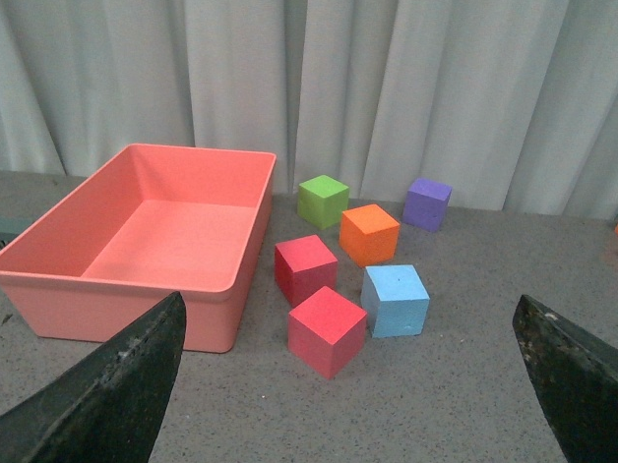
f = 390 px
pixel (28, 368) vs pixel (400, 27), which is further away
Pixel (400, 27).
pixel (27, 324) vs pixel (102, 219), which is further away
Pixel (102, 219).
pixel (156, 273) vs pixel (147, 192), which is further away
Pixel (147, 192).
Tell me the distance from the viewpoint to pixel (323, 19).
57.5 cm.
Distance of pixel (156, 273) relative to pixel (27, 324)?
15.4 cm.
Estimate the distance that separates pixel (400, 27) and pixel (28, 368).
62.9 cm.
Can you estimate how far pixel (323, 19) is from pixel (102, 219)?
43.3 cm.
